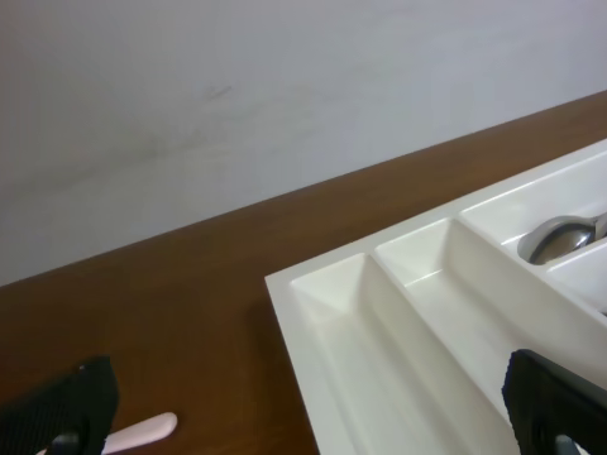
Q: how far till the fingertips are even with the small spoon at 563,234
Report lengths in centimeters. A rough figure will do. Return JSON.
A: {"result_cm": 24}
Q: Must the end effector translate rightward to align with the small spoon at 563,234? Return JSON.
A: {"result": true}
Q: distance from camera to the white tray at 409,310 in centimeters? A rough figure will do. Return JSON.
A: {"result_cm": 29}
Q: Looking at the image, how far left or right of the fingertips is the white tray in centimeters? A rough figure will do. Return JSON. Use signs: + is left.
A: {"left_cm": -7}
